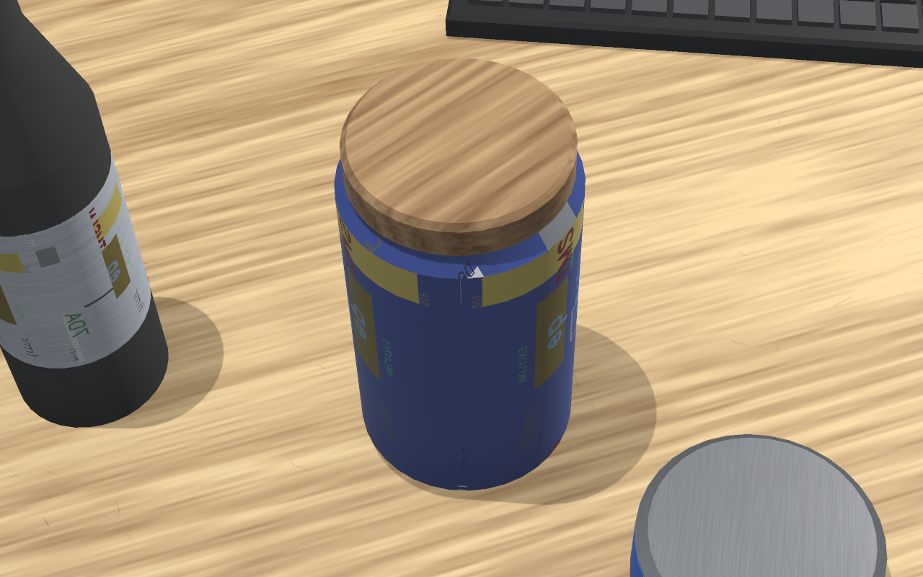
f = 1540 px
- the jar located at 462,268 width estimate: 7.7cm
- the jar located at 462,268 range from camera: 46.7cm
